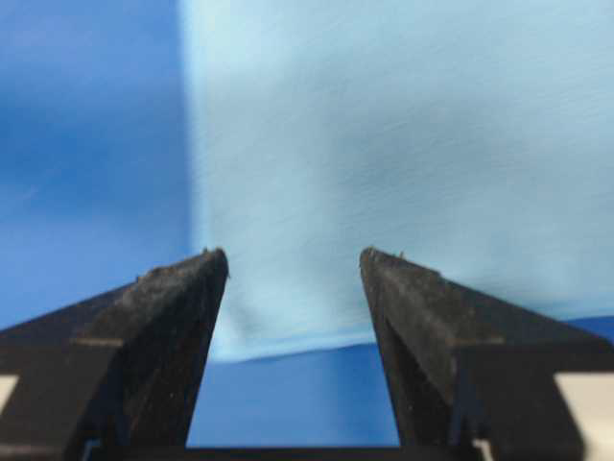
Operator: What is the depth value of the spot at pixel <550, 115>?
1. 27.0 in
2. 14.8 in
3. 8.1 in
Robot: 3
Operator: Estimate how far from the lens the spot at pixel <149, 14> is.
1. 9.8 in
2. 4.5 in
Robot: 1
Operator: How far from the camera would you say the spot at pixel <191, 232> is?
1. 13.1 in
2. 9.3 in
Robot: 2
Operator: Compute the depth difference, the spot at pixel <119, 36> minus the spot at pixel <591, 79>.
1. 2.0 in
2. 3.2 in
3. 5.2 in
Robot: 1
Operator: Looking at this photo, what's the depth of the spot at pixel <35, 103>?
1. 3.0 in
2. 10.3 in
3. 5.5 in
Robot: 2
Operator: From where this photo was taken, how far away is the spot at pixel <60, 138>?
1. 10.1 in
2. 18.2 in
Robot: 1
